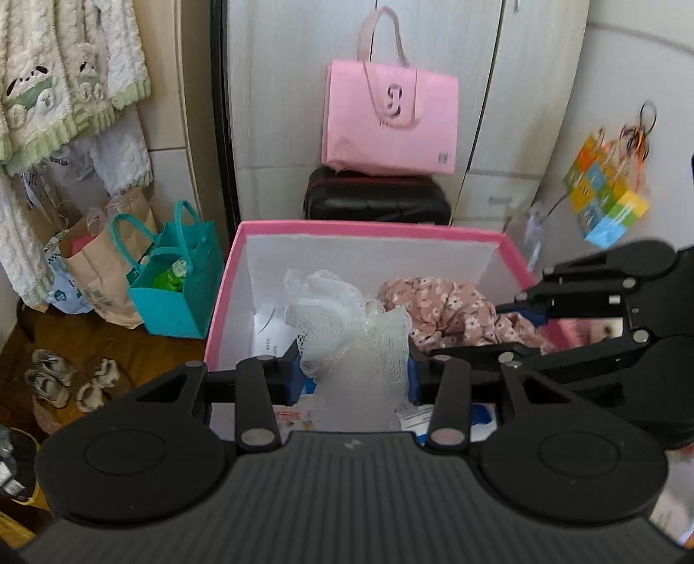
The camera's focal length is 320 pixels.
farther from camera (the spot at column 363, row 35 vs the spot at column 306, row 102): the spot at column 306, row 102
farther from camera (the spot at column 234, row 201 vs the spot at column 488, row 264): the spot at column 234, row 201
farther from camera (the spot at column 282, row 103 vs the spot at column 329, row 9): the spot at column 282, row 103
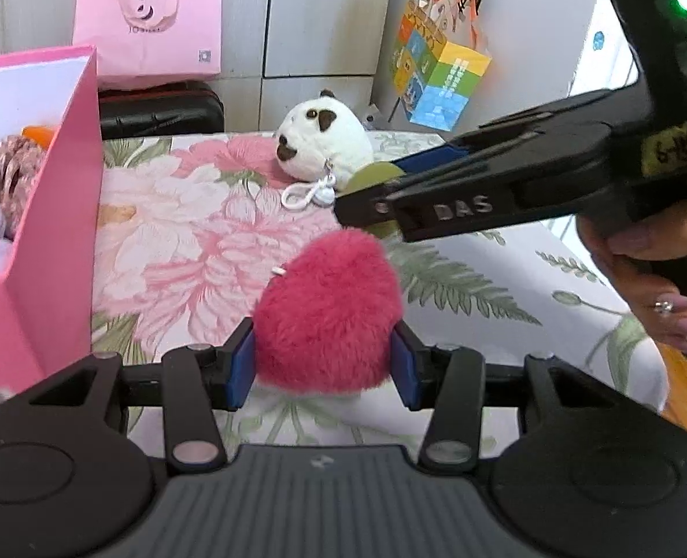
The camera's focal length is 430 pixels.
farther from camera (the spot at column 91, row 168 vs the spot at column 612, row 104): the spot at column 91, row 168
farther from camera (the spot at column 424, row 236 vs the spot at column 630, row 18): the spot at column 424, row 236
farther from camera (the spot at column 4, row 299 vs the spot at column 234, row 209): the spot at column 234, row 209
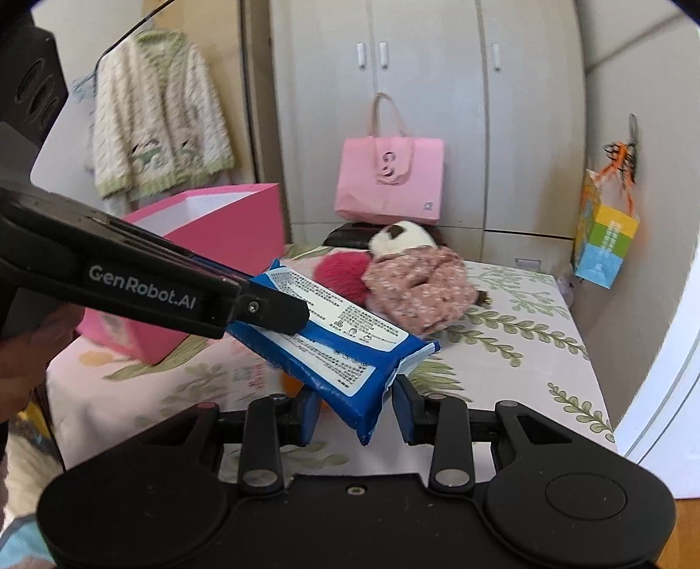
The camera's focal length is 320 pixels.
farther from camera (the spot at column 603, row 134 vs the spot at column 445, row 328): the spot at column 603, row 134
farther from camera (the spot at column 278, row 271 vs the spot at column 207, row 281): the spot at column 278, row 271
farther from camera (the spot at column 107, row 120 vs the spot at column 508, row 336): the spot at column 107, row 120
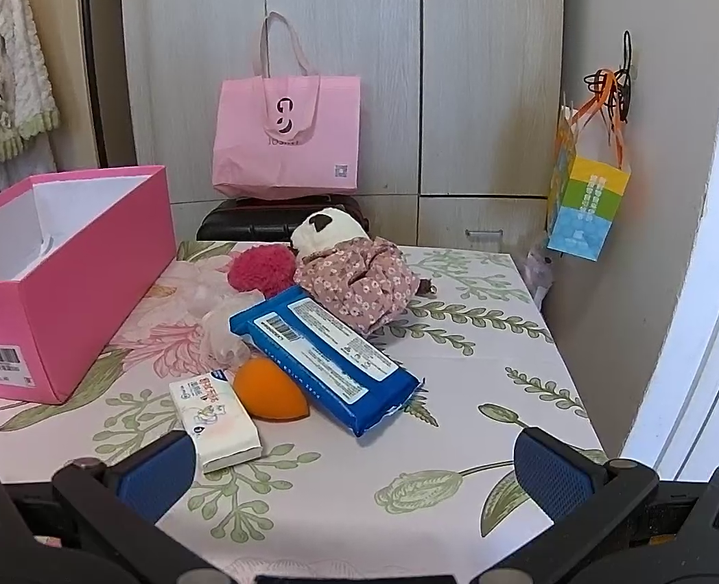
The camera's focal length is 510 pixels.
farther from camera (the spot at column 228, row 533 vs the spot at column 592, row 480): the spot at column 228, row 533
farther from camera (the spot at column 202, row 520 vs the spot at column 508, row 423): the spot at column 508, row 423
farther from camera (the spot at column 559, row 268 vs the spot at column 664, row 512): the spot at column 559, row 268
